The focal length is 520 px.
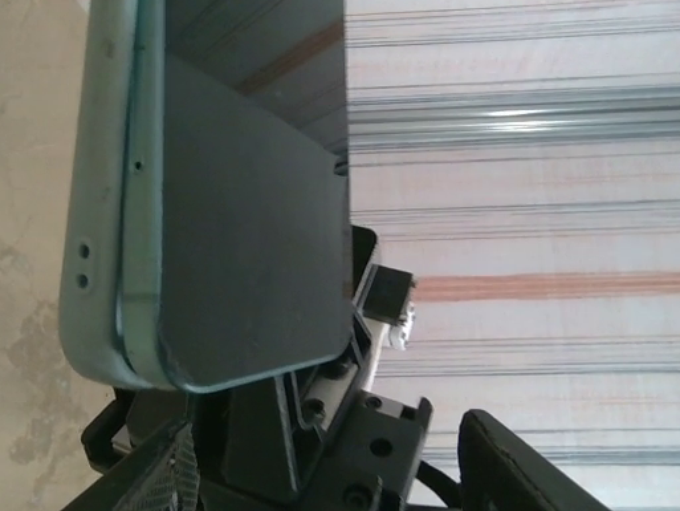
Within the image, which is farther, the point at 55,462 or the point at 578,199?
the point at 578,199

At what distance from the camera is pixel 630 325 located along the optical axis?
2.355ft

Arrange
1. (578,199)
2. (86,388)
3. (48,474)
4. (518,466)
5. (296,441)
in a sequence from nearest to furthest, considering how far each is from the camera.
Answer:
(518,466)
(296,441)
(48,474)
(86,388)
(578,199)

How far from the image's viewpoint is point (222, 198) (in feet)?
0.315

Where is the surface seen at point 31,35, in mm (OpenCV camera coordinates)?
(-288, -205, 467)

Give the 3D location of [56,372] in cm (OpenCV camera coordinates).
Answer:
(-27.8, 11.4, 49.0)

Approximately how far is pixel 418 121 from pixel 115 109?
29.29 inches

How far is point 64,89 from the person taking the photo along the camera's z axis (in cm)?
52.0

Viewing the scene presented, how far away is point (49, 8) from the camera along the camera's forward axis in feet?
1.632

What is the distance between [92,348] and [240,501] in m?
0.074

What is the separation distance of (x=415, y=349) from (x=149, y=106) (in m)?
0.671

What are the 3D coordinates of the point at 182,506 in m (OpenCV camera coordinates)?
(-0.028, 0.045, 0.090)

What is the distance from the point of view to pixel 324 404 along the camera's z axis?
15.8 centimetres

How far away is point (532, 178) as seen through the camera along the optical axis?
2.546 ft

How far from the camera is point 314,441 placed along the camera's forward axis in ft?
0.463

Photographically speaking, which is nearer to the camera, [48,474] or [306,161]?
[306,161]

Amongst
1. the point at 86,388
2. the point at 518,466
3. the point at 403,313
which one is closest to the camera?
the point at 518,466

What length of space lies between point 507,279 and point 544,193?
144 millimetres

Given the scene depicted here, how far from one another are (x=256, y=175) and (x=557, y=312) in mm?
702

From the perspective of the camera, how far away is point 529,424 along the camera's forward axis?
68.9 centimetres

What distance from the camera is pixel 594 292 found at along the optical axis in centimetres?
73.1

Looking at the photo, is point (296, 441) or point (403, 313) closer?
point (296, 441)

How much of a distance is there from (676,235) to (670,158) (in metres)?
0.118
